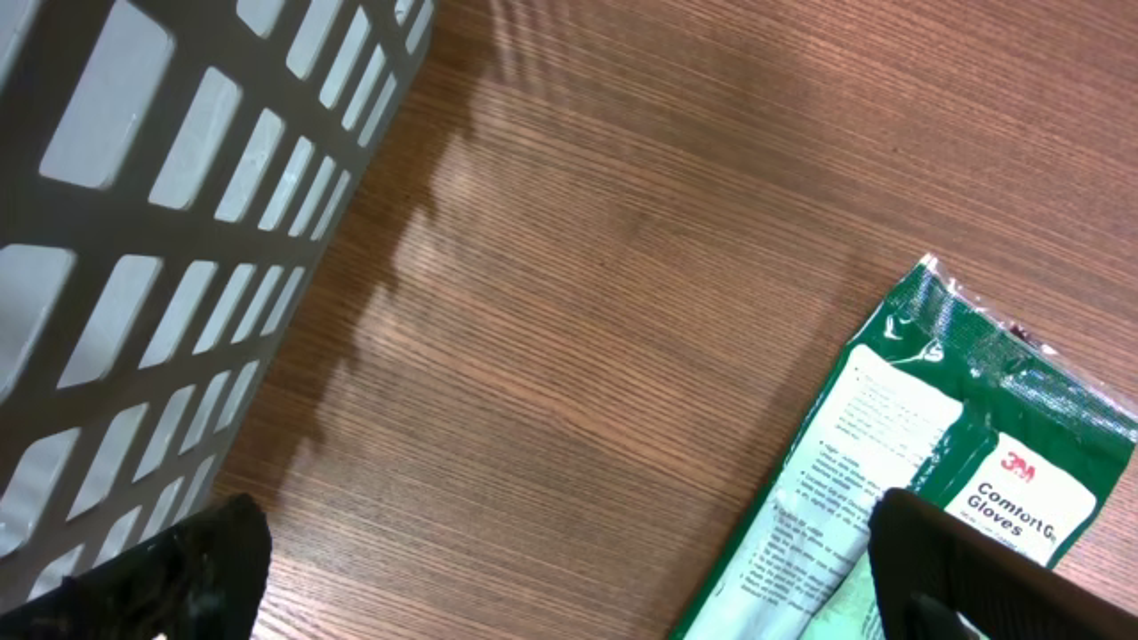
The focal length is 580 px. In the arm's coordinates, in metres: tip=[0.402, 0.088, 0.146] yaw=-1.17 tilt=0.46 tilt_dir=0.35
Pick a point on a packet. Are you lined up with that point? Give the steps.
Packet: pixel (953, 415)
Where the gripper would land: (559, 400)
Error right in the image ~ 0.168 m
Error up in the image ~ -0.004 m
Image right, in the arm's axes = (cos(yaw), sin(yaw)) = (cos(-1.17), sin(-1.17)) = (0.390, -0.921)
Image up, in the arm's axes = (-sin(yaw), cos(yaw)) = (0.921, 0.390)
Move = error right * image right + error up * image up = 0.168 * (0.390, -0.921) + (-0.004) * (0.921, 0.390) = (0.062, -0.156) m
New position = tip + move = (0.402, 0.088) + (0.062, -0.156) = (0.464, -0.068) m
Distance to move = sqrt(0.062**2 + (-0.156)**2) = 0.168 m
Lined up (within 0.02 m)? 0.168 >= 0.02, so no
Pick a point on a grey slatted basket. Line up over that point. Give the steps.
Grey slatted basket: pixel (196, 112)
Where the gripper would land: (559, 400)
Error right in the image ~ -0.076 m
Error up in the image ~ 0.075 m
Image right, in the arm's axes = (cos(yaw), sin(yaw)) = (cos(-1.17), sin(-1.17)) = (0.390, -0.921)
Image up, in the arm's axes = (-sin(yaw), cos(yaw)) = (0.921, 0.390)
Move = error right * image right + error up * image up = -0.076 * (0.390, -0.921) + 0.075 * (0.921, 0.390) = (0.039, 0.099) m
New position = tip + move = (0.402, 0.088) + (0.039, 0.099) = (0.441, 0.187) m
Distance to move = sqrt(0.039**2 + 0.099**2) = 0.106 m
Lined up to begin with (within 0.02 m)? 0.106 >= 0.02, so no
